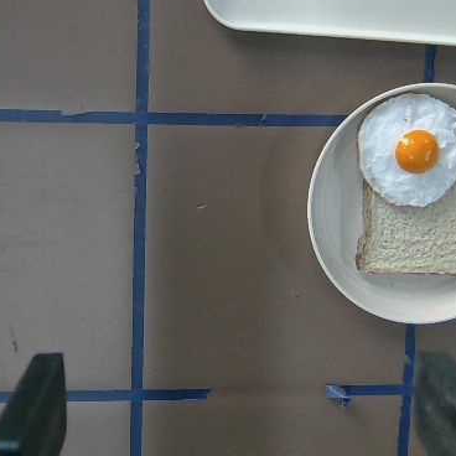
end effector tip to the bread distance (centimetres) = 37
